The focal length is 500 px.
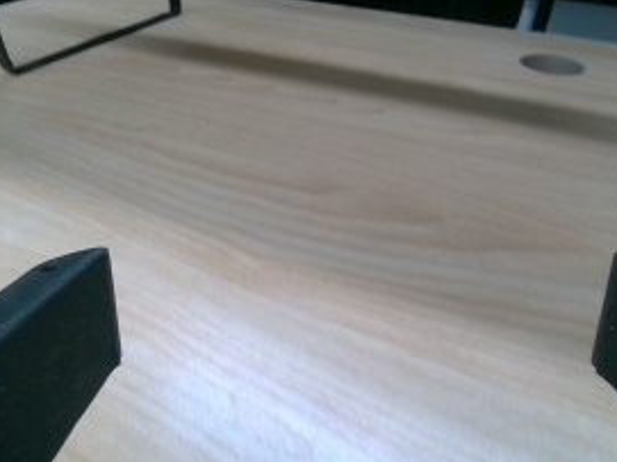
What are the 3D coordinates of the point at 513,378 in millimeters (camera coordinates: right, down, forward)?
(91, 66, 219)

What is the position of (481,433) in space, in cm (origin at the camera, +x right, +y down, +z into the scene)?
(7.0, 8.2, 19.9)

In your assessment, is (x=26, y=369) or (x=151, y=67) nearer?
(x=26, y=369)

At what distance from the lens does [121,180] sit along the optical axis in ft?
1.10

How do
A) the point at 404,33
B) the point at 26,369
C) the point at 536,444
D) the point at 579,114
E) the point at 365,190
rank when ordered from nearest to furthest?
the point at 26,369 < the point at 536,444 < the point at 365,190 < the point at 579,114 < the point at 404,33

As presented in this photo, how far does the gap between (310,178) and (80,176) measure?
0.16 metres

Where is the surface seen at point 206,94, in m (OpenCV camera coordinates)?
(-0.093, -0.124, 0.447)

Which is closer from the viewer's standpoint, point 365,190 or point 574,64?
point 365,190

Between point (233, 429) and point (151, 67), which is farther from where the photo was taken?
point (151, 67)

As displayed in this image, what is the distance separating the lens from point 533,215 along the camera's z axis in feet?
1.03

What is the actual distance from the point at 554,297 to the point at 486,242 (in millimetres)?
50

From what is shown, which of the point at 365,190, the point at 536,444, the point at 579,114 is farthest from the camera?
the point at 579,114

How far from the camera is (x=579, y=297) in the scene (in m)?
0.26

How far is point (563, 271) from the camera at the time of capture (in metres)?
0.27

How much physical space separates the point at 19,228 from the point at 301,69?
0.31 meters

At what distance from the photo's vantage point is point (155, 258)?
0.28 metres

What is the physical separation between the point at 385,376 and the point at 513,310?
81 millimetres

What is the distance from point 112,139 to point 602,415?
0.35 meters

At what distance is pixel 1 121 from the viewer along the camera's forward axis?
1.307 feet

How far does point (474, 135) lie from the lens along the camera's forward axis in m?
0.40

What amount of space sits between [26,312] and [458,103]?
42.9 cm

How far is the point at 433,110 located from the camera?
0.43 meters

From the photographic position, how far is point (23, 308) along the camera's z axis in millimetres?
68
